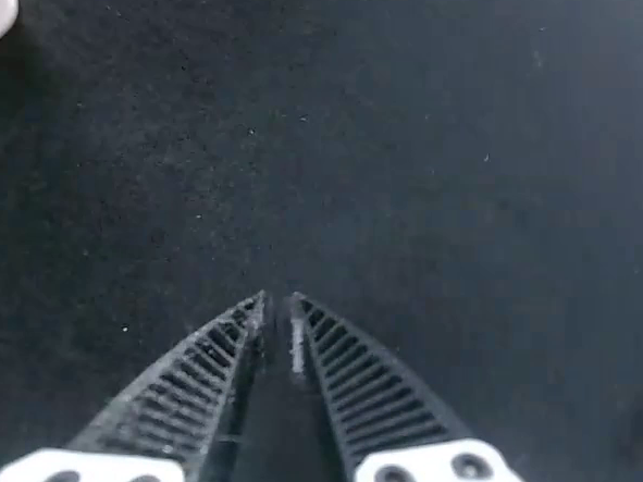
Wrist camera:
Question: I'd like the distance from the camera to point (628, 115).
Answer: roughly 28.9 centimetres

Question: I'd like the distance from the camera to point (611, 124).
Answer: roughly 28.2 centimetres

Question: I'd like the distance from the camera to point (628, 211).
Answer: roughly 26.4 centimetres

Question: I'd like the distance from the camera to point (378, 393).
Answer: roughly 9.6 centimetres

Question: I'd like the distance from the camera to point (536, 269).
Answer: roughly 23.5 centimetres

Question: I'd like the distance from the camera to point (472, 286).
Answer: roughly 22.0 centimetres

